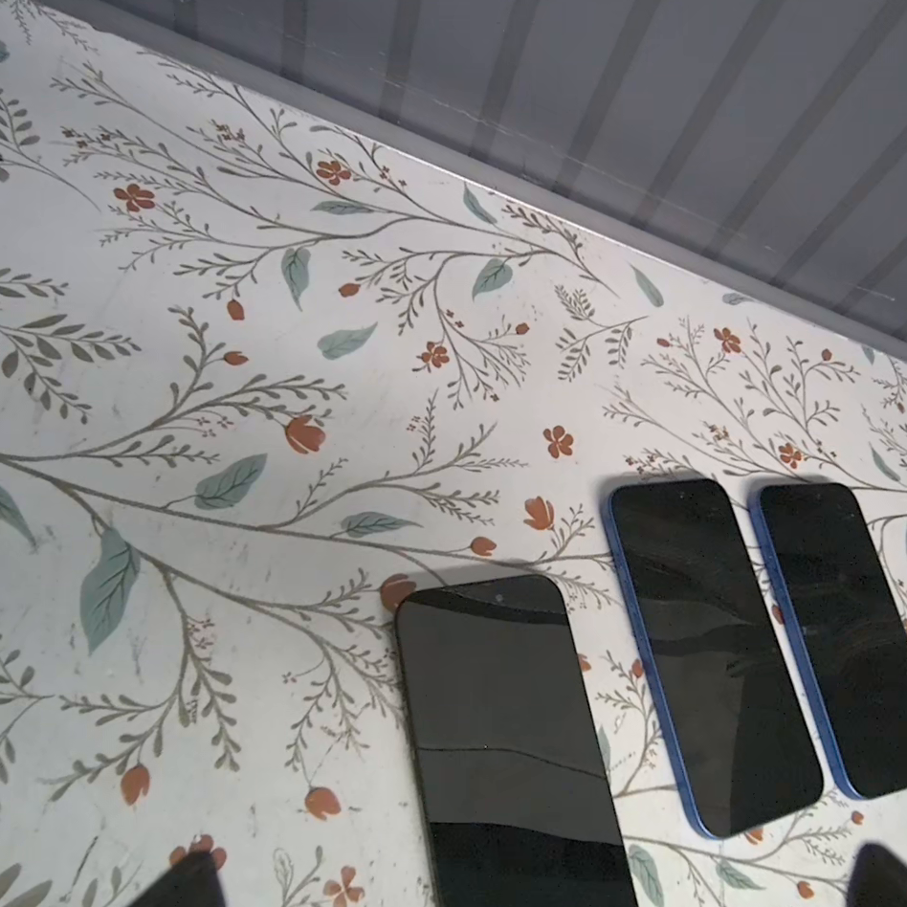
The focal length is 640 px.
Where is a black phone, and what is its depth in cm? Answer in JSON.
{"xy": [527, 855], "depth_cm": 22.7}
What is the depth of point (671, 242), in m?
0.41
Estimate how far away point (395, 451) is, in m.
0.28
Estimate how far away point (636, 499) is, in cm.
30.4
